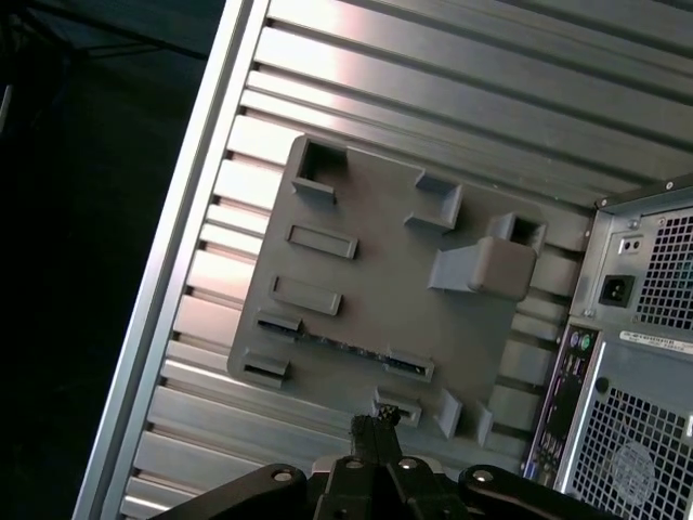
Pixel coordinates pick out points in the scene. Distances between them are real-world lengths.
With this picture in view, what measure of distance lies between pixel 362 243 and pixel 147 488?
273mm

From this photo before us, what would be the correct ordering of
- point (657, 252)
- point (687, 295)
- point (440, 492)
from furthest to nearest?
1. point (657, 252)
2. point (687, 295)
3. point (440, 492)

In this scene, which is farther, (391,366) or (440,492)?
(391,366)

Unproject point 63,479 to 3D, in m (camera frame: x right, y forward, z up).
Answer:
(-0.787, 1.186, -0.597)

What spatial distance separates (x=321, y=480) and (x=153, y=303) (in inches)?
11.50

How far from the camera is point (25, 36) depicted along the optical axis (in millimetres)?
1165

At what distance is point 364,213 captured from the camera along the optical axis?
356 millimetres

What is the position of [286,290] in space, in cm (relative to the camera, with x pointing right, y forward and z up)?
(-4.7, 34.5, -2.0)

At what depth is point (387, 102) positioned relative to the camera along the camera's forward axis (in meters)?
0.365

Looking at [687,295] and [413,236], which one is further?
[413,236]

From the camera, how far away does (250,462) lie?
0.357 metres

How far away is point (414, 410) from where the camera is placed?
33.1 cm

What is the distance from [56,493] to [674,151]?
155.1 centimetres

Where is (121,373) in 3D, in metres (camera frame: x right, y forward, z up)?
(-0.187, 0.356, -0.090)

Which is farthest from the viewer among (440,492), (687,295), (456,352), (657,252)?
(456,352)

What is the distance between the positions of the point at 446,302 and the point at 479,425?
0.098 m

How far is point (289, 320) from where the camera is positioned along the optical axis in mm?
334

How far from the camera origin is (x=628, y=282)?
31.1cm

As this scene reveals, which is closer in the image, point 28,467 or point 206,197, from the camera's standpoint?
point 206,197

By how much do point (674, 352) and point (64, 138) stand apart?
142.2 centimetres

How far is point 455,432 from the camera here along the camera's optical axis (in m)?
0.326

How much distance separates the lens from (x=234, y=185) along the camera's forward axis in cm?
36.2

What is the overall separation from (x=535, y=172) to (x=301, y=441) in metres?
0.302
